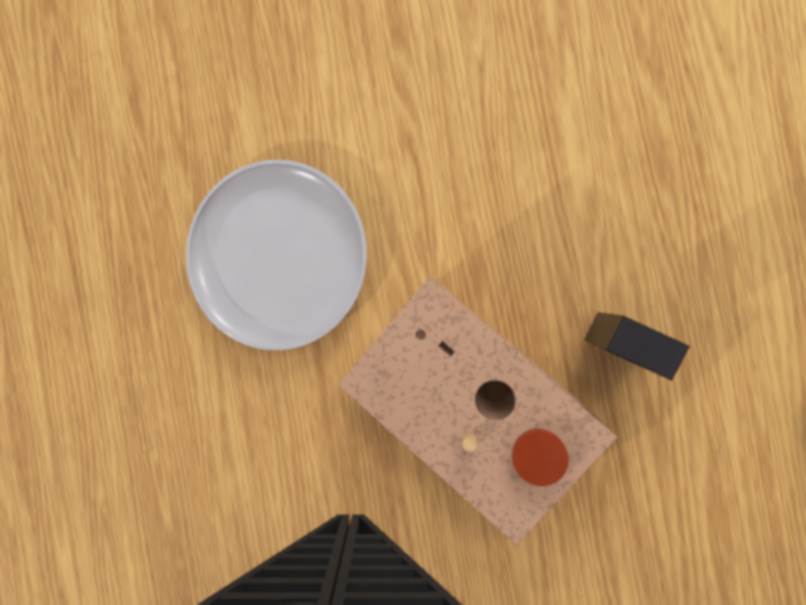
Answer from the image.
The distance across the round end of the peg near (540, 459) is 3.7 centimeters.
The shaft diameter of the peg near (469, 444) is 0.9 centimeters.
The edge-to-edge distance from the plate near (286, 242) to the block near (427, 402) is 3.8 centimeters.
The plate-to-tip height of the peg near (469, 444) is 1.0 centimeters.
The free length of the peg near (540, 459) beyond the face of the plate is 0.8 centimeters.
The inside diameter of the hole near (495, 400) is 2.8 centimeters.
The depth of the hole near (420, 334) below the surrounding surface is 0.6 centimeters.
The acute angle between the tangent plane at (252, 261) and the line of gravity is 90 deg.
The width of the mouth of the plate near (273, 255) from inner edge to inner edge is 15.4 centimeters.
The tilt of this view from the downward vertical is 9 deg.
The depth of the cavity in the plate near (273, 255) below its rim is 1.1 centimeters.
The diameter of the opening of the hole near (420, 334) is 0.8 centimeters.
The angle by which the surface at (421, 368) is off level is 0 deg.
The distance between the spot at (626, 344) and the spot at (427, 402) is 13.7 centimeters.
